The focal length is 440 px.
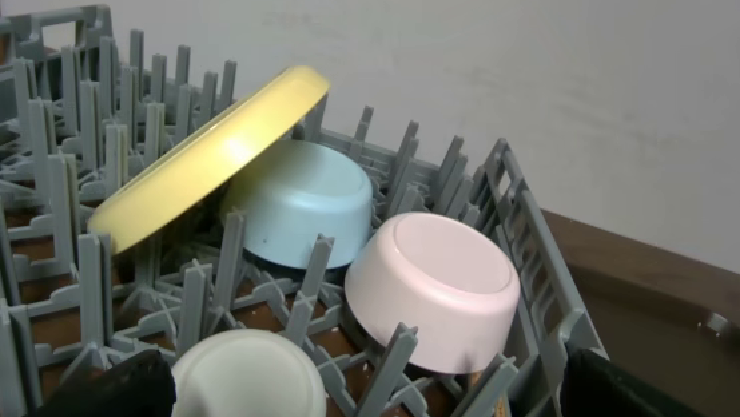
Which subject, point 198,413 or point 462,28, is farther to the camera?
point 462,28

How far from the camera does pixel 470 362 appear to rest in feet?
0.838

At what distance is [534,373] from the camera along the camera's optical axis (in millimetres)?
282

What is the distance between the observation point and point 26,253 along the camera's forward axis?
285 millimetres

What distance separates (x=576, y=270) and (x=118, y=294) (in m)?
0.448

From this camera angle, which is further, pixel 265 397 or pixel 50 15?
pixel 50 15

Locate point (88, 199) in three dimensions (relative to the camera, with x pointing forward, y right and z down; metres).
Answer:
(0.340, -0.225, -0.007)

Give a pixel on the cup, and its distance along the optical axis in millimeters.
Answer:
[251,394], 145 millimeters

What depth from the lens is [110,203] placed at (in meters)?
0.230

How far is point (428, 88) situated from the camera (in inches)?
22.40

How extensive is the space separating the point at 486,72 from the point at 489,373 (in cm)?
42.8

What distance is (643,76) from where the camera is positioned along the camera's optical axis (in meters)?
0.541

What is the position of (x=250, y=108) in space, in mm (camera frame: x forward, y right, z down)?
(218, -60, -50)

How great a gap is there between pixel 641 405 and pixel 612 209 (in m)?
0.633

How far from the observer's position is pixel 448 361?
25.1 cm

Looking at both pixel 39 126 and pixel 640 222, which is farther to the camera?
pixel 640 222

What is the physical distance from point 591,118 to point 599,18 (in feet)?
0.394

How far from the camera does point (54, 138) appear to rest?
0.305m
